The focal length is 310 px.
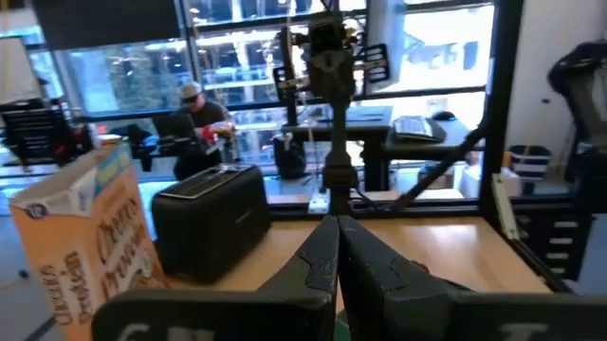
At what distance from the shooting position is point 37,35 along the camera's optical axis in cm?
333.1

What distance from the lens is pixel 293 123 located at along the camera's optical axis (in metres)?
1.34

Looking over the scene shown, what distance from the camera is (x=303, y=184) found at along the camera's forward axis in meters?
3.42

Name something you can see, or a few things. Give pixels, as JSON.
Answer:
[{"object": "person", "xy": [198, 119]}]

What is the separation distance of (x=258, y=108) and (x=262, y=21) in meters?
0.95

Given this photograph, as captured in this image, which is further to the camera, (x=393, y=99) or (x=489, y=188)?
(x=393, y=99)

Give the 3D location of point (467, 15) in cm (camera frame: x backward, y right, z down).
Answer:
(-330.1, 174.6, -172.1)

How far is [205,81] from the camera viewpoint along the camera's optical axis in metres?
3.60

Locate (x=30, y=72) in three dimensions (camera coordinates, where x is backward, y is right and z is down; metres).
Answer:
(-2.922, -2.649, -0.976)

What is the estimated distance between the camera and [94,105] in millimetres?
3656

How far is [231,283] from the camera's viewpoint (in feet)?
1.95

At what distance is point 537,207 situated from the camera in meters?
0.74

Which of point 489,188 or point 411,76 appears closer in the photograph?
point 489,188

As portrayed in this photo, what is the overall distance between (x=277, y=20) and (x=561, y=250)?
337.2 centimetres

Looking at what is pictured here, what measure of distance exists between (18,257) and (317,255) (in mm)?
3408

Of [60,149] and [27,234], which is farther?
[60,149]

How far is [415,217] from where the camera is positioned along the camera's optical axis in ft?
2.57

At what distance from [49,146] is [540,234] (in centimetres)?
269.0
